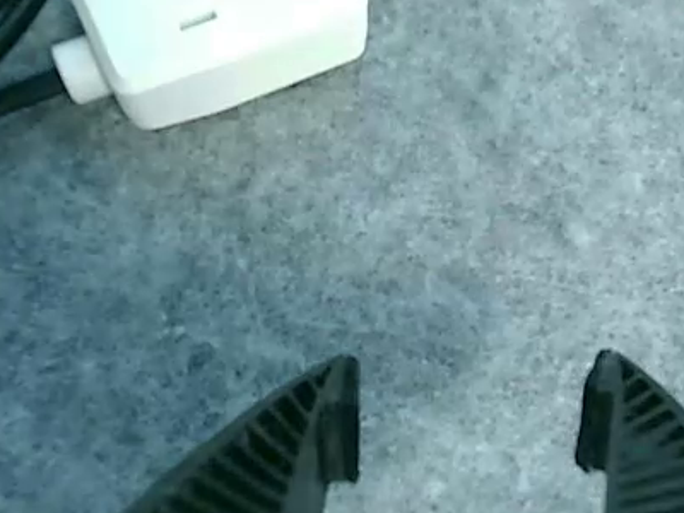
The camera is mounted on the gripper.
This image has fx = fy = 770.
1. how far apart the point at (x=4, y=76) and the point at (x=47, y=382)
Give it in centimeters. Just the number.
6.0
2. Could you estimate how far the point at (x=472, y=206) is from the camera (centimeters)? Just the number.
15.9
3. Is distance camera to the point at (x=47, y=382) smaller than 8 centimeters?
no
